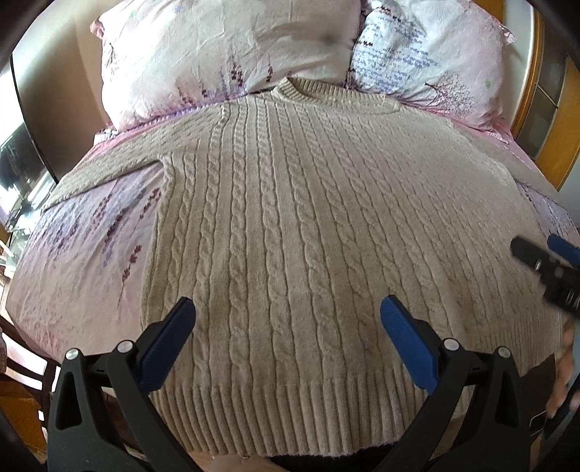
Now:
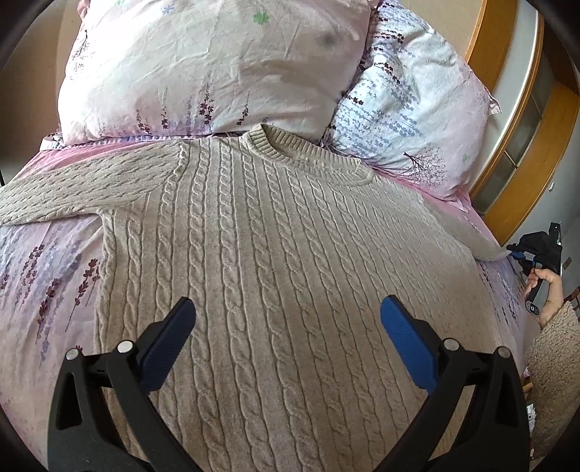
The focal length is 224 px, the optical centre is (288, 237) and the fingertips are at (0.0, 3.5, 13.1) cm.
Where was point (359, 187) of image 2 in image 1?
[385, 115]
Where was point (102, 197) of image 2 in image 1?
[161, 149]
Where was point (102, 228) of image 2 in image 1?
[163, 168]
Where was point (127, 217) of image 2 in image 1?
[183, 153]
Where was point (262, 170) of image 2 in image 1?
[294, 110]
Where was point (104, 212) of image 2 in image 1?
[164, 155]
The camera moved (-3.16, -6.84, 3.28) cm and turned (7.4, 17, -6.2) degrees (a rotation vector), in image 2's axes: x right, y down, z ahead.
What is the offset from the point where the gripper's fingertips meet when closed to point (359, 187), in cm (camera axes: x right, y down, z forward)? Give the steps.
Same point in image 1: (385, 115)
Lens distortion: too large to triangulate
Estimated depth ~ 33.5 cm
Right of the camera ~ 11.2 cm
Down from the camera ~ -7.9 cm
From the fingertips = (right, down, depth) - fingertips = (11.2, -7.9, 33.5) - (0.0, 3.5, 13.1) = (11.2, -11.4, 20.4) cm
If I closed now, would that point be between the fingertips? no
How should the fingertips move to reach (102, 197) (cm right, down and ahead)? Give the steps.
Same point in image 1: (161, 149)
Lens distortion: too large to triangulate
Estimated depth ~ 17.6 cm
Right of the camera ~ -20.2 cm
Down from the camera ~ -4.3 cm
From the fingertips = (right, down, depth) - fingertips = (-20.2, -4.3, 17.6) - (0.0, 3.5, 13.1) = (-20.2, -7.8, 4.5) cm
If I closed now, would that point be between the fingertips? no
